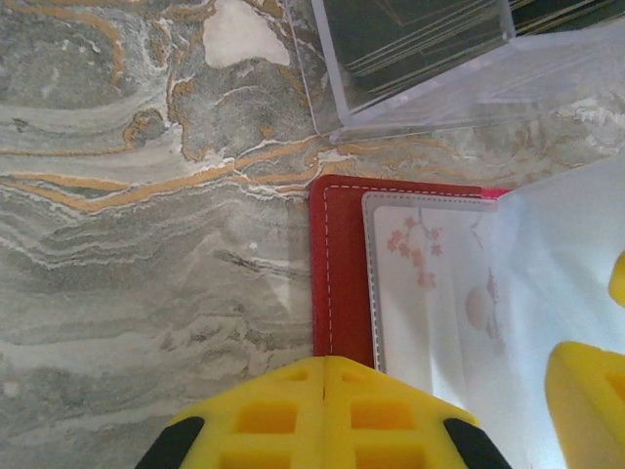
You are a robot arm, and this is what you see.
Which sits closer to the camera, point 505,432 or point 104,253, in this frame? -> point 104,253
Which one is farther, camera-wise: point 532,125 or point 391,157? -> point 532,125
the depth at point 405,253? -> approx. 0.104 m
